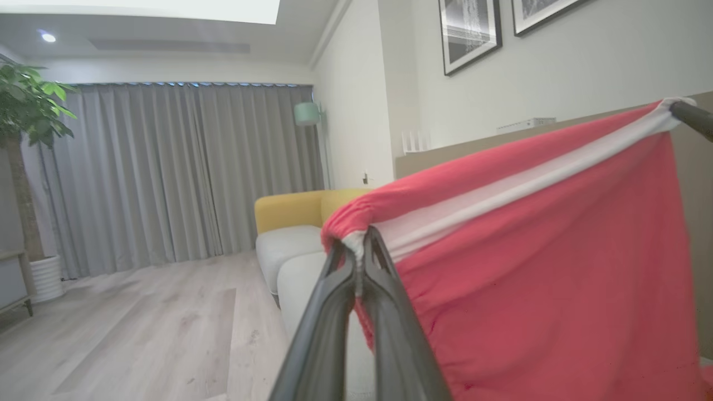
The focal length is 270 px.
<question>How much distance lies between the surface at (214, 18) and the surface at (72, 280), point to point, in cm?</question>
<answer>303.2</answer>
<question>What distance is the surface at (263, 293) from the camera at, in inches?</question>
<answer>77.9</answer>
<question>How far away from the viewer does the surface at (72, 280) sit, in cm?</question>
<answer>272.8</answer>
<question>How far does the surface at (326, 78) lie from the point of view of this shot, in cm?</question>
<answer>304.4</answer>
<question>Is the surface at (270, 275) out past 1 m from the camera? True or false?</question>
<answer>true</answer>
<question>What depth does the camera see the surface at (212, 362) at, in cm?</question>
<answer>120.7</answer>
